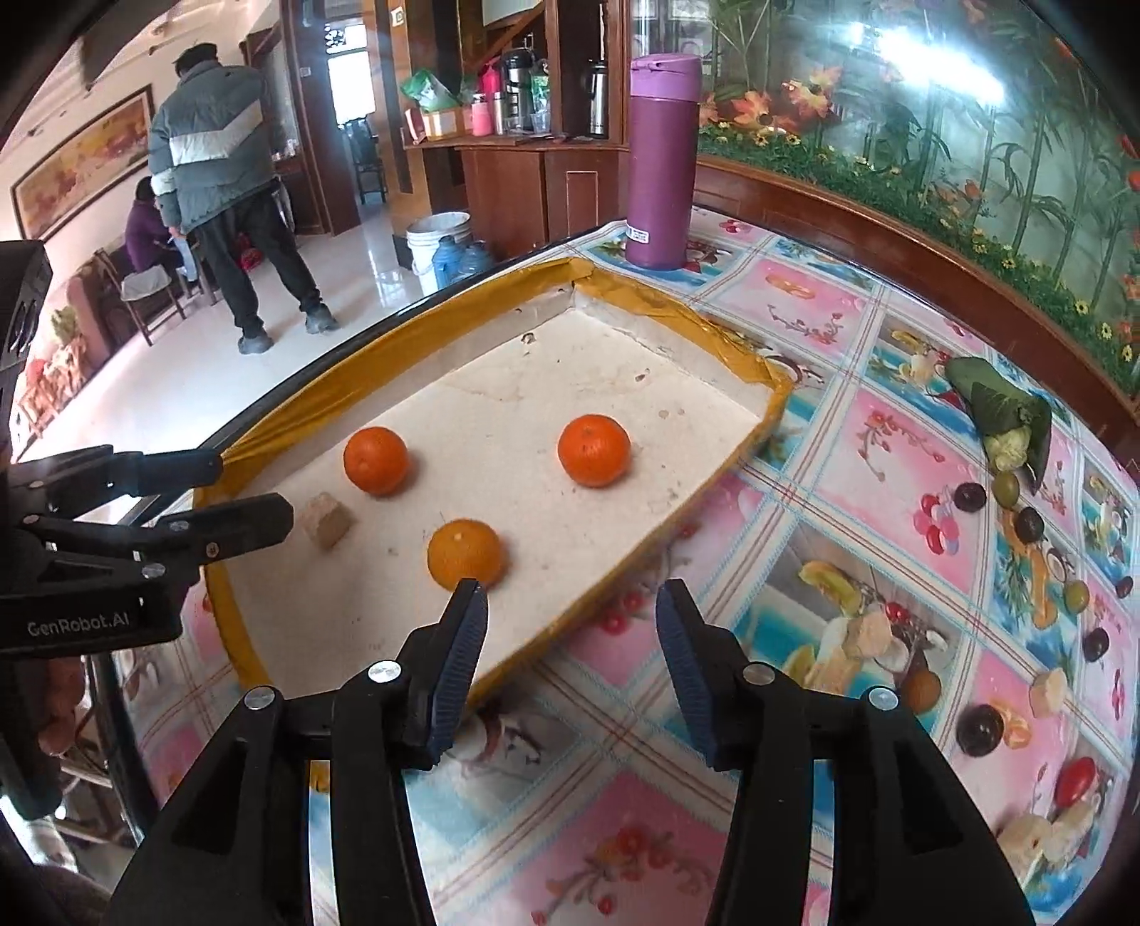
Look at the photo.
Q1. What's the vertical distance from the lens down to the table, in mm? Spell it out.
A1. One hundred eighty millimetres

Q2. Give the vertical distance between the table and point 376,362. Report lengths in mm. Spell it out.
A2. Thirty-two millimetres

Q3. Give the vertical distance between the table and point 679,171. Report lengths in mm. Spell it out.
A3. Ninety-five millimetres

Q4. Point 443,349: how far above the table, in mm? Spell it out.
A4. Eighteen millimetres

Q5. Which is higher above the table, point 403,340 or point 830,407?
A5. Point 403,340

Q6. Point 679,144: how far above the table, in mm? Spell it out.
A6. One hundred twenty-two millimetres

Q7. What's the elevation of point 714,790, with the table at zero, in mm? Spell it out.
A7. Zero millimetres

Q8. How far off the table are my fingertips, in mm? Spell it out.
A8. Fifty-five millimetres

